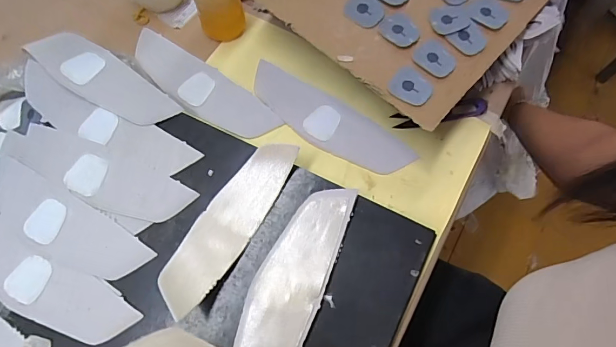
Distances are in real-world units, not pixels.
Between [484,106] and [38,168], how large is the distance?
46.0cm

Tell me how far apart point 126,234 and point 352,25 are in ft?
0.96

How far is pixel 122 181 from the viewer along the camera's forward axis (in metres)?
0.38

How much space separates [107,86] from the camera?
1.329 feet

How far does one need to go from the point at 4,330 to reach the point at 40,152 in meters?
0.17

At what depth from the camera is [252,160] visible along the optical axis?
0.38 meters

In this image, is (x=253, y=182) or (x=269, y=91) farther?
(x=269, y=91)

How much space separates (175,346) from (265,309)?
0.18m

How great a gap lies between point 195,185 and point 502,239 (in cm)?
103.8

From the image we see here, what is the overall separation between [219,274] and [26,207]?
196mm

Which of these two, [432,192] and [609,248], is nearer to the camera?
[609,248]

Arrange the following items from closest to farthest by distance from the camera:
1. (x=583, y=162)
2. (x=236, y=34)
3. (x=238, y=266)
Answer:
(x=238, y=266), (x=583, y=162), (x=236, y=34)

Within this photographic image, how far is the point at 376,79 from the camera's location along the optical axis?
0.38m

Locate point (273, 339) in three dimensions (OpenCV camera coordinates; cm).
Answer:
(-2.9, 13.7, 33.0)

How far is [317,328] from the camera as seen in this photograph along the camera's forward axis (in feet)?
1.11

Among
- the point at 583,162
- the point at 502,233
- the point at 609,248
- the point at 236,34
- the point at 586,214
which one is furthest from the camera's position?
the point at 502,233

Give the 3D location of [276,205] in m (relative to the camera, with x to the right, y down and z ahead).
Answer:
(-0.030, 0.030, 0.379)

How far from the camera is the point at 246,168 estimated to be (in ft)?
1.25

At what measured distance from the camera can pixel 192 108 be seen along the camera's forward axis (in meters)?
0.44

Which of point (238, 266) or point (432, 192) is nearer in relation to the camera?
point (238, 266)

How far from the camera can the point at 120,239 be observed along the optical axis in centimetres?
36.6

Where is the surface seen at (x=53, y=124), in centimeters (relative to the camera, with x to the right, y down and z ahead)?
(-25.7, -4.9, 40.4)

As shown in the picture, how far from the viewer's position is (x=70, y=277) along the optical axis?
1.166ft
